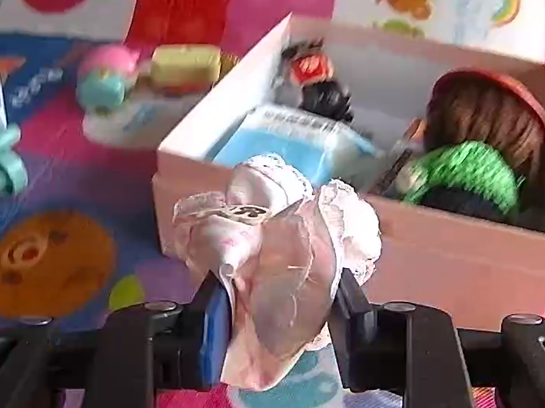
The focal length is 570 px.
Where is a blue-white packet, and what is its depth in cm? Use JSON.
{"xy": [293, 137], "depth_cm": 32.1}
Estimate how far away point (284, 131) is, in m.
0.328
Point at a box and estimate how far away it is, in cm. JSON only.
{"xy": [423, 248], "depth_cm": 24.1}
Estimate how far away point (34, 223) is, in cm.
32.4
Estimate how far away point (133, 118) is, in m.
0.425
